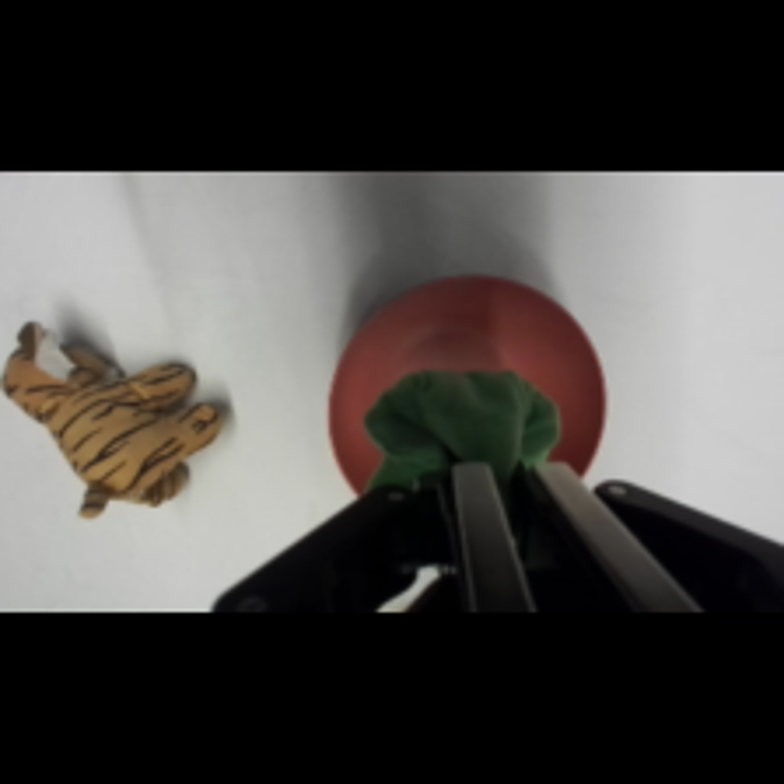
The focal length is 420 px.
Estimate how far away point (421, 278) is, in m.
0.303
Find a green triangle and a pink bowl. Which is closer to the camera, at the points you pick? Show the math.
Green triangle: at (460, 425), depth ≈ 14.0 cm
Pink bowl: at (565, 372), depth ≈ 28.7 cm
Depths: 14.0 < 28.7
Answer: green triangle
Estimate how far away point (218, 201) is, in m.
0.290
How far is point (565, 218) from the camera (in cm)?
29.4
